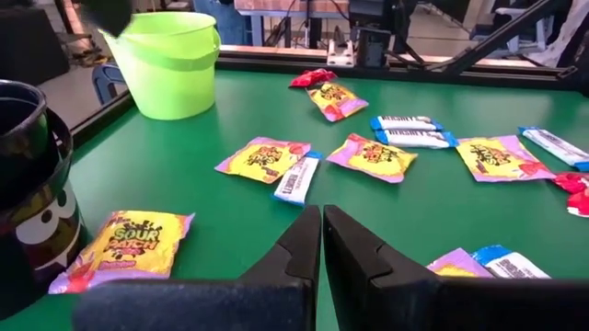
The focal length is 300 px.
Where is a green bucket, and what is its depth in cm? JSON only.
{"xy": [164, 50], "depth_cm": 34.4}
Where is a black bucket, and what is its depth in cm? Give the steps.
Pixel: (41, 224)
Endpoints: (42, 95), (42, 294)
Apparent span = 294 - 95 = 199 px
Actual span ≈ 13.5 cm
Distance = focal length × actual span / apparent span = 300 × 13.5 / 199 = 20.4 cm
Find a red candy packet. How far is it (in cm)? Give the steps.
Pixel: (314, 77)
Endpoints: (292, 81), (334, 74)
Apparent span = √((334 - 292)² + (81 - 74)²) = 43 px
Actual span ≈ 7.3 cm
Distance = focal length × actual span / apparent span = 300 × 7.3 / 43 = 50.9 cm
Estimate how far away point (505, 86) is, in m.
0.518
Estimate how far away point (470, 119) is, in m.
0.422
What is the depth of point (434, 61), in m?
0.566
